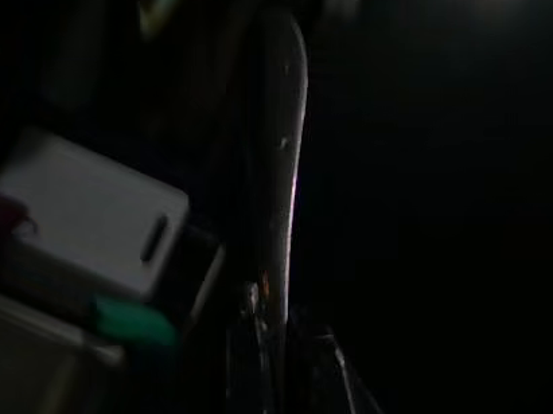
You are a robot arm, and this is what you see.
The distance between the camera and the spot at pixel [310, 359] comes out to 8.1cm.
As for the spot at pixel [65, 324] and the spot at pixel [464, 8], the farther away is the spot at pixel [464, 8].
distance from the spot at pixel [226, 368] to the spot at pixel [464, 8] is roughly 94.9cm
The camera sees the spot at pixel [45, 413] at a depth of 56.4cm.
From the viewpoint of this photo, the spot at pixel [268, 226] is 10.7cm away.
